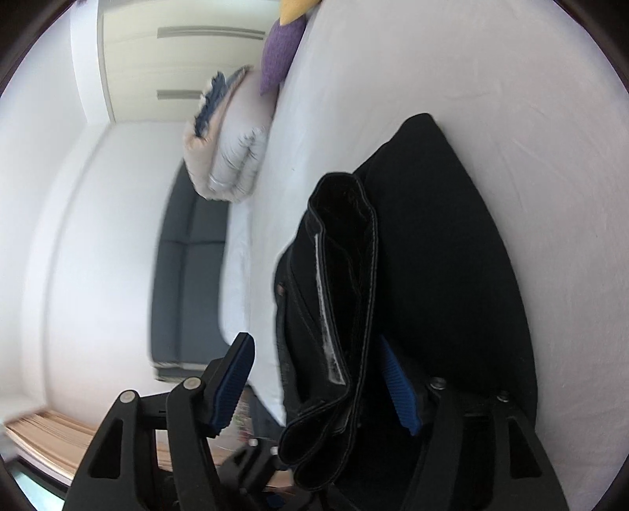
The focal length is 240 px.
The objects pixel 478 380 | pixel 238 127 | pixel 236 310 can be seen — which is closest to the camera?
pixel 478 380

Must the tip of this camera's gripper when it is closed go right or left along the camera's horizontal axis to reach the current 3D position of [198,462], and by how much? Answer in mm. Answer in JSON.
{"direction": "left", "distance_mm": 28}

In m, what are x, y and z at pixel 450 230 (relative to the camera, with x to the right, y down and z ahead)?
(0.062, -0.019, 0.098)

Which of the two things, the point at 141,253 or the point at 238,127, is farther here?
the point at 141,253

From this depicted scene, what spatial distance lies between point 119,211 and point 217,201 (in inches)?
37.84

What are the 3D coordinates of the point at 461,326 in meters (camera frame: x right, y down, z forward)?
(0.064, 0.024, 0.091)

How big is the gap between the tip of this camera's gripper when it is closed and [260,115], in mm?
1006

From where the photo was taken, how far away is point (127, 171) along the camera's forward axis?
5.290ft

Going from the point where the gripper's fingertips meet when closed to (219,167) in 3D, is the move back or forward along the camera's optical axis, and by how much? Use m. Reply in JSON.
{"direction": "forward", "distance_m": 0.873}

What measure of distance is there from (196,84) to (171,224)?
1678 millimetres

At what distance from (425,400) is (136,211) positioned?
7.268 ft

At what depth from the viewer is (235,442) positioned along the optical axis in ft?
4.885

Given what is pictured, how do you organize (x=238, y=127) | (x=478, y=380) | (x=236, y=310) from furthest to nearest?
(x=236, y=310)
(x=238, y=127)
(x=478, y=380)

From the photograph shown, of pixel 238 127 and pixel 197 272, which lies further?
pixel 197 272

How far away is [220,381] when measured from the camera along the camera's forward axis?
0.245 feet

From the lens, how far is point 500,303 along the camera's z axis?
0.251ft

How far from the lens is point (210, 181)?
1096mm

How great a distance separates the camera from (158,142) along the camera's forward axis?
1.792 meters

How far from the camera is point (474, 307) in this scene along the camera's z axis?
87 mm

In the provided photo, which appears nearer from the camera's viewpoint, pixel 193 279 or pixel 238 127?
pixel 238 127

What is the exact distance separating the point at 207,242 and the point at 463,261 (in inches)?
64.20

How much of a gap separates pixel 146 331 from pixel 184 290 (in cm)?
48.1

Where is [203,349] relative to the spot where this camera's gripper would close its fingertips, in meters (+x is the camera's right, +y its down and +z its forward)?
(-0.699, 0.448, 1.206)

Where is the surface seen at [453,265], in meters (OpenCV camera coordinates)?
(0.062, -0.003, 0.096)

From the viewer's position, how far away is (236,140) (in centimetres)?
86.4

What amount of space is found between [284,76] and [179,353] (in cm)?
158.5

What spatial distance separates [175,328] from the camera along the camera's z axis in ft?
4.250
